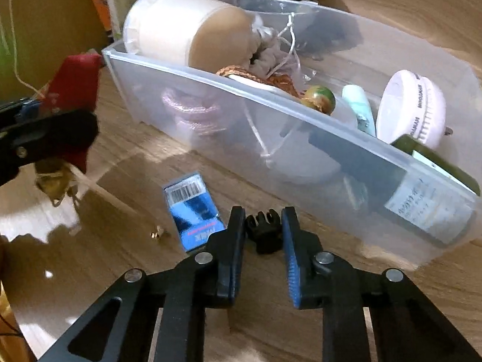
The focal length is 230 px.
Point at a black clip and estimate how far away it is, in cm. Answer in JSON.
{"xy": [264, 232], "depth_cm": 11.2}
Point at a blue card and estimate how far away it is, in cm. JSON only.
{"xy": [193, 212], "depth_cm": 12.9}
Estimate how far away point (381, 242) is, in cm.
11.0
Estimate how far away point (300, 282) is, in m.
0.07
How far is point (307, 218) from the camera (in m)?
0.13
